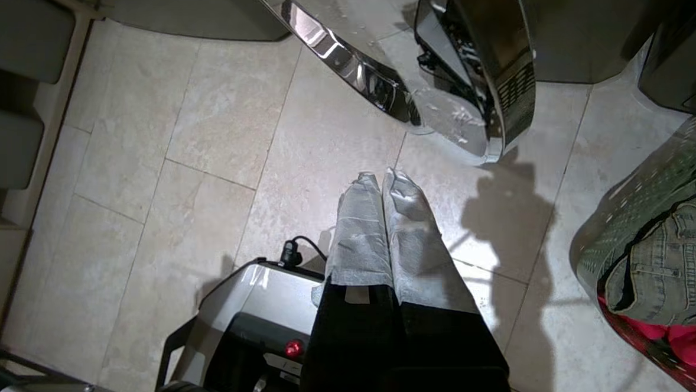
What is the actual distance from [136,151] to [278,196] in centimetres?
55.5

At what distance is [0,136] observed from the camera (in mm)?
1203

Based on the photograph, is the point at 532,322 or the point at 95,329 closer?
the point at 532,322

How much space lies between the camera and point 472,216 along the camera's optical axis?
2.694ft

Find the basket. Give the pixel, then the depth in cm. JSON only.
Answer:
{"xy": [636, 209], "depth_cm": 64.7}

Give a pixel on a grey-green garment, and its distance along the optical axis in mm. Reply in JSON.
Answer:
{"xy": [672, 269], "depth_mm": 560}

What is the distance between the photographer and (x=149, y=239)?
1144 millimetres

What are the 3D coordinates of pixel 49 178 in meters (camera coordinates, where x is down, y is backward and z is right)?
(-0.062, -1.347, -1.048)

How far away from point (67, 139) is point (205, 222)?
2.295ft

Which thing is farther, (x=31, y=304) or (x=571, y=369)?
(x=31, y=304)

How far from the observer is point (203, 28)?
1038 millimetres

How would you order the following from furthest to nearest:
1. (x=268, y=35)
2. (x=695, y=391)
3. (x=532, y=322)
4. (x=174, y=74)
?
1. (x=174, y=74)
2. (x=268, y=35)
3. (x=532, y=322)
4. (x=695, y=391)

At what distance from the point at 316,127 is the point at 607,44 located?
2.032ft

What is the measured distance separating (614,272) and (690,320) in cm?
11.2

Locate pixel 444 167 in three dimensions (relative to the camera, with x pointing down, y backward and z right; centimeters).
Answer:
(-6.3, -85.6, 21.1)

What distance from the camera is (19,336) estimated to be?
4.261 ft

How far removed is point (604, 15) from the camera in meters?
0.54

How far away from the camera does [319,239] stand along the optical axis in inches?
37.10

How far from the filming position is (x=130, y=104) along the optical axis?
126.2cm
